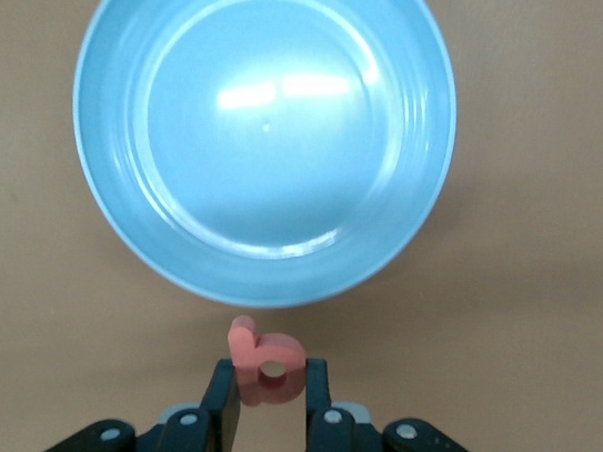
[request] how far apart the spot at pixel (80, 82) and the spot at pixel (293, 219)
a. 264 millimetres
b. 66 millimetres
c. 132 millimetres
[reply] c. 132 millimetres
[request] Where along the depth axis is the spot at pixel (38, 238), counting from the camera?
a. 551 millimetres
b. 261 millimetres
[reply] b. 261 millimetres
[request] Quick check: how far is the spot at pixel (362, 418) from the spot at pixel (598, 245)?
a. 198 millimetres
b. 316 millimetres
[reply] a. 198 millimetres
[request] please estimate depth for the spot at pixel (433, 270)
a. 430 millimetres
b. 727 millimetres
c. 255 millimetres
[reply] c. 255 millimetres
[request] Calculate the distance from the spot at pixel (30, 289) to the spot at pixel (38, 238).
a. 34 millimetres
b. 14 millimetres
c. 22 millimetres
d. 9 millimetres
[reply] a. 34 millimetres
